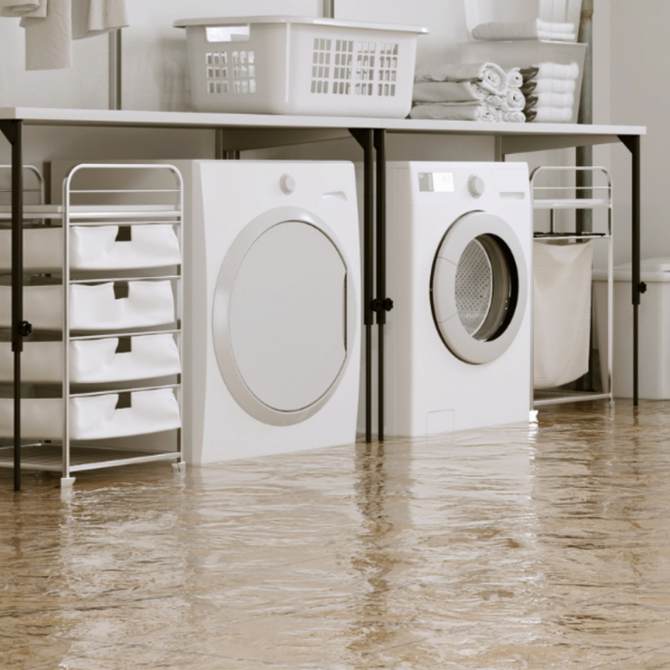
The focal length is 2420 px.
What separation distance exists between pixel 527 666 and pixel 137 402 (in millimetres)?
2916

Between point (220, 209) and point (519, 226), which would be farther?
point (519, 226)

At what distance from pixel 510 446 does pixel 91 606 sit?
324 cm

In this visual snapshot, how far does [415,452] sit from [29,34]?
169 cm

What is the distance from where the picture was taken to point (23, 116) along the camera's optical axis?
5.94 meters

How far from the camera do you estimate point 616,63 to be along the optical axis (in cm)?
1071

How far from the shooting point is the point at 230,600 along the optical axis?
4220 mm

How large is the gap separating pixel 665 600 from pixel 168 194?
313 cm

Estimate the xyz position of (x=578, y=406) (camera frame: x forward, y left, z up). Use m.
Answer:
(9.00, -0.91, -0.27)

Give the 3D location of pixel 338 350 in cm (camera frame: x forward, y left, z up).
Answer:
(723, -1, -5)

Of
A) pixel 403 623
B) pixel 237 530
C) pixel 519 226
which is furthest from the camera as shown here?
pixel 519 226

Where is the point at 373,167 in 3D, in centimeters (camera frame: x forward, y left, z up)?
(773, -12, 54)

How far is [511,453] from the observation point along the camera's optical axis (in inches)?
276

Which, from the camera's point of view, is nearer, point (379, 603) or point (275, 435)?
point (379, 603)

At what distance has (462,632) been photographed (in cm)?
386

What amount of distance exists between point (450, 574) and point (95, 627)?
2.76 feet

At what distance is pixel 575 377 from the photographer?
8.93 metres

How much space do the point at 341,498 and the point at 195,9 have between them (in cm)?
267

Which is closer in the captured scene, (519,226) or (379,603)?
(379,603)

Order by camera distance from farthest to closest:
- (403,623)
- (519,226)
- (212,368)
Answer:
(519,226) > (212,368) > (403,623)

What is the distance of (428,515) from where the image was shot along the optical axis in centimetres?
546

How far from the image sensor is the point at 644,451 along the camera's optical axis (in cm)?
706

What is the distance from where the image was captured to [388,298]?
746 cm
